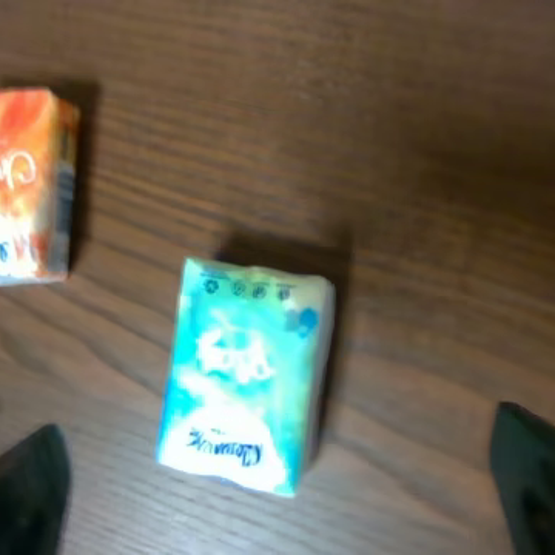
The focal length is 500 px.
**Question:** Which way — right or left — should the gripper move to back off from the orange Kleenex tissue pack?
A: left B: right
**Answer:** B

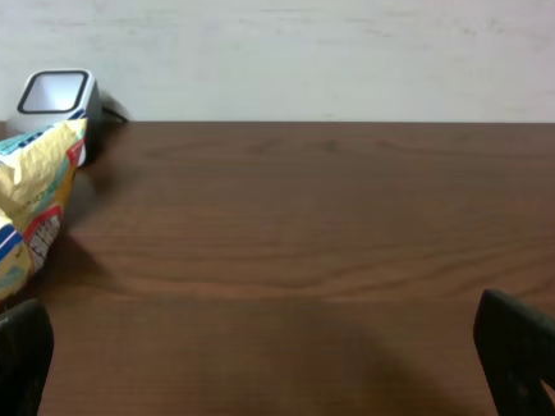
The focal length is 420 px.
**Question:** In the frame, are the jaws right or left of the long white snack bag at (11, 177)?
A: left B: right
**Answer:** B

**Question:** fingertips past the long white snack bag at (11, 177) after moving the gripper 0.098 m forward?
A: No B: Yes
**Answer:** A

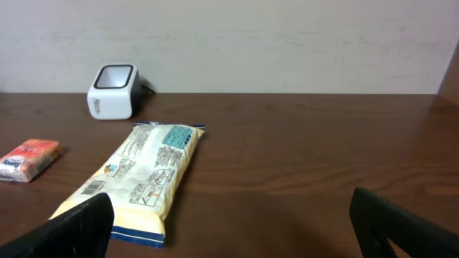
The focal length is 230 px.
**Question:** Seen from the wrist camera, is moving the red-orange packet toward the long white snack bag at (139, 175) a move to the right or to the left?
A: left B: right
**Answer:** B

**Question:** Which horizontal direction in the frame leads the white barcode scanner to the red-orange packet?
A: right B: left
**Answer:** B

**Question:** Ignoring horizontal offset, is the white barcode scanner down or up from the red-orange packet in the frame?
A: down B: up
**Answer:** B

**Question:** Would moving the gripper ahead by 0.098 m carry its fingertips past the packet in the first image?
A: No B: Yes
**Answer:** B

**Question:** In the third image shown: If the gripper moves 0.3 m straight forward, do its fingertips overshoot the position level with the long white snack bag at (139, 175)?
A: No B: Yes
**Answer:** B

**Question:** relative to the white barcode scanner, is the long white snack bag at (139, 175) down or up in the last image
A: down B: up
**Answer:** A

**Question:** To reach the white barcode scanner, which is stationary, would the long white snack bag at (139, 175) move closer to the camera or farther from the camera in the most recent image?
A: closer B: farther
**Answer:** B

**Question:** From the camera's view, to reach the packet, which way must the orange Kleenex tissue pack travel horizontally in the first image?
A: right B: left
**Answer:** A

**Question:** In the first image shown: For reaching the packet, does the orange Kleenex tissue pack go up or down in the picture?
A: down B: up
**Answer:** A

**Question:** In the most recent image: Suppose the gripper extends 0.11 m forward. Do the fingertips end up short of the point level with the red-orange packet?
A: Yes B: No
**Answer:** A

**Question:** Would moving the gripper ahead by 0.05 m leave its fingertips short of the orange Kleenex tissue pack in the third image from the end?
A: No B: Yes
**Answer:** B

